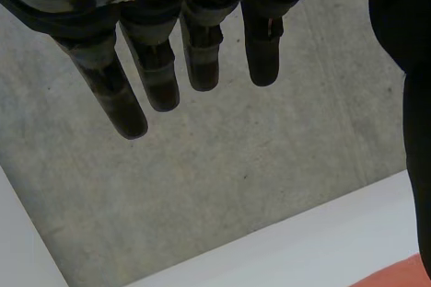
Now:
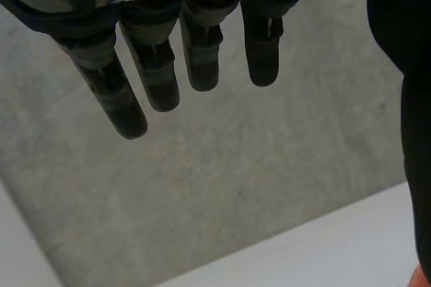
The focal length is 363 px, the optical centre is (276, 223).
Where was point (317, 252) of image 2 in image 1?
[328, 231]
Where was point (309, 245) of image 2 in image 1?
[319, 225]
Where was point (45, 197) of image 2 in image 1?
[44, 178]
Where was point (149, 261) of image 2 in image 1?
[151, 247]
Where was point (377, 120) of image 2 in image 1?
[383, 104]
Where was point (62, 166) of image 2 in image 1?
[62, 146]
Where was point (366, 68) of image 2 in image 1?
[374, 51]
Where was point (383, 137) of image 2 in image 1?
[390, 121]
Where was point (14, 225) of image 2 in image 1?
[11, 205]
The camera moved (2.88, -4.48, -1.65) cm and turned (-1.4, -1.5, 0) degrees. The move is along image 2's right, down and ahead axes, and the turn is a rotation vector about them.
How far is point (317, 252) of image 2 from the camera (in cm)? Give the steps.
In image 1: (328, 231)
Lens distortion: small
With the camera's turn undone = (328, 231) rotated by (1.4, 1.5, 0) degrees = (338, 222)
Shift in y = 222 - 252 = -30 px
Pixels from centre = 222 - 223 = -1 px
Depth = (focal length × move down - pixels from centre × move ahead) / shift = (363 × (-4.48) - (-1) × (-1.65)) / (-30) = (-1626.24 - 1.65) / (-30) = -1627.89 / (-30) = 54.3 cm
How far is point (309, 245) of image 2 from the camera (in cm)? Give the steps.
In image 1: (319, 225)
Lens distortion: small
With the camera's turn undone = (319, 225) rotated by (1.4, 1.5, 0) degrees = (329, 216)
Shift in y = 216 - 245 = -29 px
Pixels from centre = 216 - 223 = -7 px
Depth = (focal length × move down - pixels from centre × move ahead) / shift = (363 × (-4.48) - (-7) × (-1.65)) / (-29) = (-1626.24 - 11.55) / (-29) = -1637.79 / (-29) = 56.5 cm
